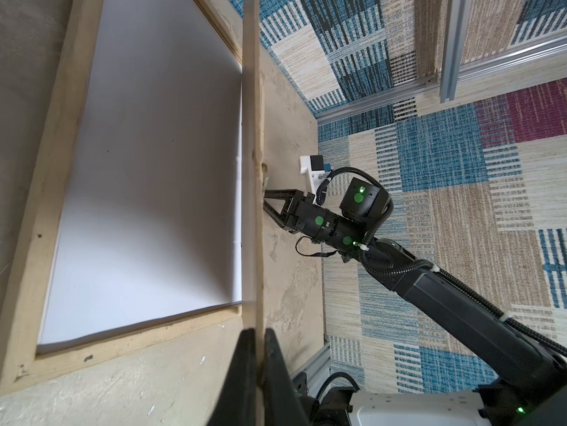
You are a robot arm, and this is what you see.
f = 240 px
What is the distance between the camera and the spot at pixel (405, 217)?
0.744 meters.
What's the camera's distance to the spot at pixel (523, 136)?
0.647 meters.
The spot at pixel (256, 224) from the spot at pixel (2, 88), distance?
0.249 meters.
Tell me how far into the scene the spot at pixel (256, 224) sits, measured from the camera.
0.094 meters.
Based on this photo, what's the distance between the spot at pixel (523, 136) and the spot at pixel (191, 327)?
0.845 meters.
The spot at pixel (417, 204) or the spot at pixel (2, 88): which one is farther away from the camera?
The spot at pixel (417, 204).
